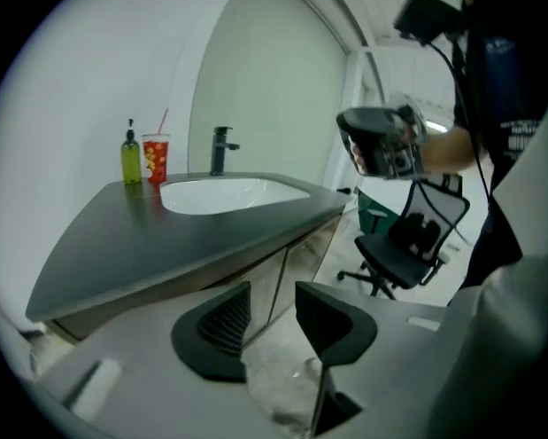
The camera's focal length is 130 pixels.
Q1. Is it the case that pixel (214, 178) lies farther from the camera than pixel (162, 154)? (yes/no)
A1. yes

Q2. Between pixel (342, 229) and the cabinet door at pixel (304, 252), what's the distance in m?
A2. ~1.959 meters

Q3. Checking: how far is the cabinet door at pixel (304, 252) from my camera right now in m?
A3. ~0.378 meters

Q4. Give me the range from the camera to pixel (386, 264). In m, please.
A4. ~0.640 meters

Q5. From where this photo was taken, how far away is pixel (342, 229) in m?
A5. ~2.046 meters

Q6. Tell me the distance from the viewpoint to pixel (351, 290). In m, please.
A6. ~0.950 meters

